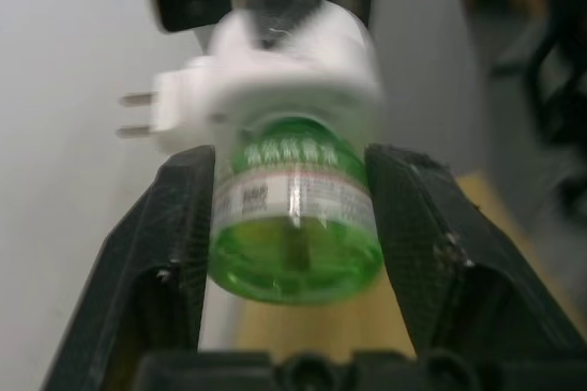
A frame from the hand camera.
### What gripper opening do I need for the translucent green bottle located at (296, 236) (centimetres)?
About 3 cm across.

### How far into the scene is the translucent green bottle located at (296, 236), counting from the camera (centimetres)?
8 cm or so.

